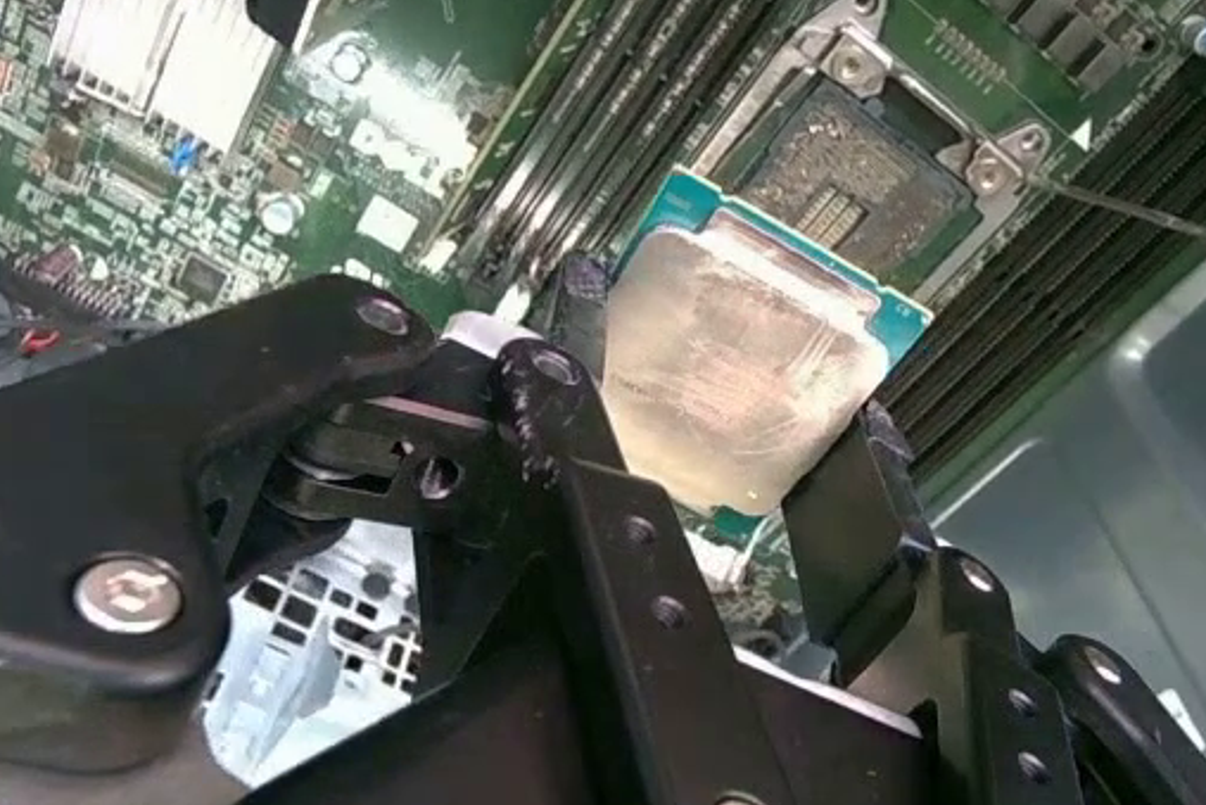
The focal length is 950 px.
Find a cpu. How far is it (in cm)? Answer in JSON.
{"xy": [739, 369], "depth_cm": 14.2}
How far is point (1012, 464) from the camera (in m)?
0.283
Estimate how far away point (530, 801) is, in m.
0.065
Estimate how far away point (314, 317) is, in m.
0.098
